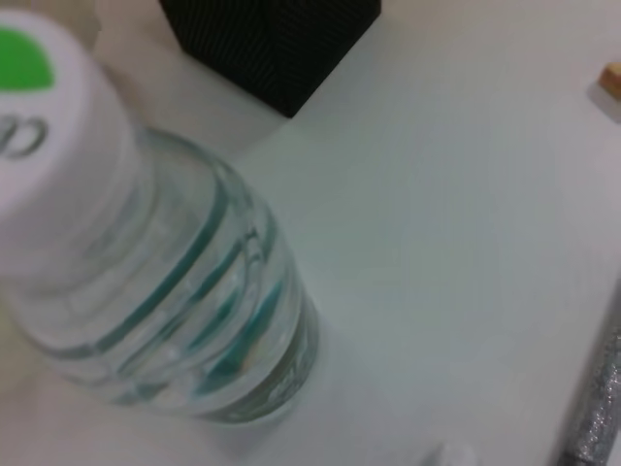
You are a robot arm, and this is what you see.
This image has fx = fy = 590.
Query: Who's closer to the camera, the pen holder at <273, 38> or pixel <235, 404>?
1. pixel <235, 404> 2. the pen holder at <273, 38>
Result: 1
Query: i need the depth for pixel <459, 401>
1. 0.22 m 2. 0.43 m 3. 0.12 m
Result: 1
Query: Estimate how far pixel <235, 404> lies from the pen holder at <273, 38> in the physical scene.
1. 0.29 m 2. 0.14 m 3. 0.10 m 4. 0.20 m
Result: 2
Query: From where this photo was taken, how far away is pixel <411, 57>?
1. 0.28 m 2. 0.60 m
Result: 1
